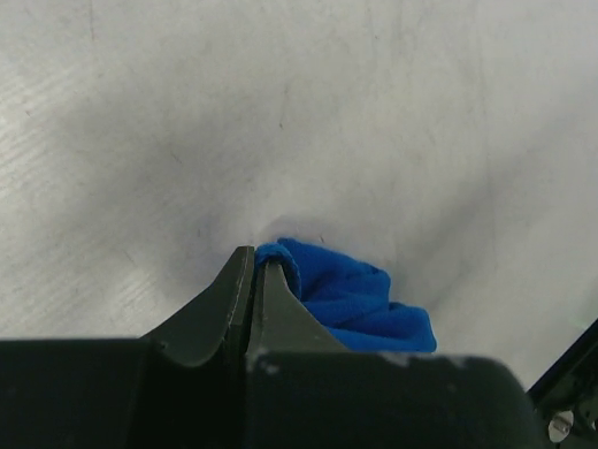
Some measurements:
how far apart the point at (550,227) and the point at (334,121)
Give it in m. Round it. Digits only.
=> 0.20
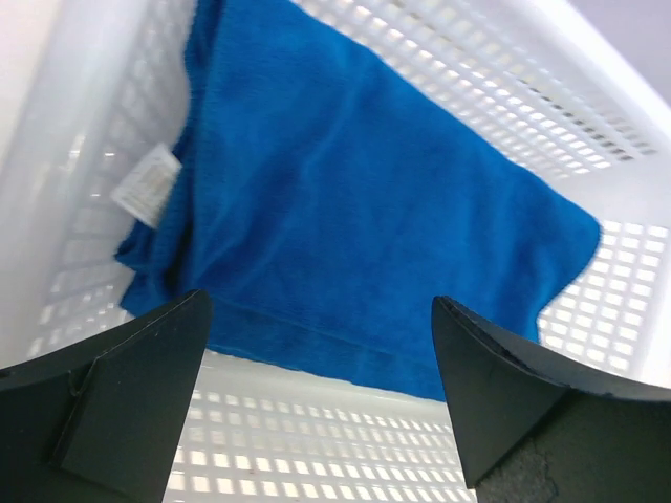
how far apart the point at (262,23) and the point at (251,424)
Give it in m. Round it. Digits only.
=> 0.19
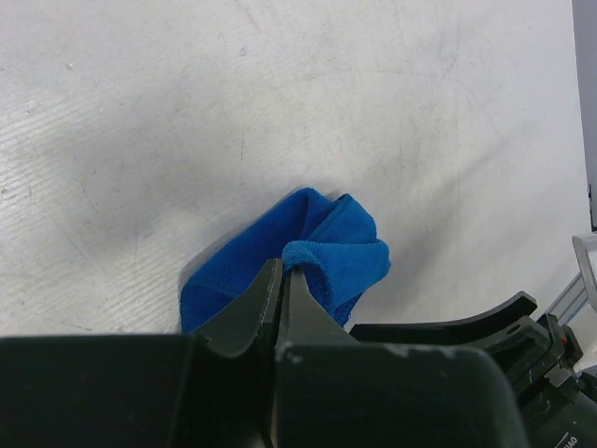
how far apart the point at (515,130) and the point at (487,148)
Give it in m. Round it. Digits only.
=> 0.05
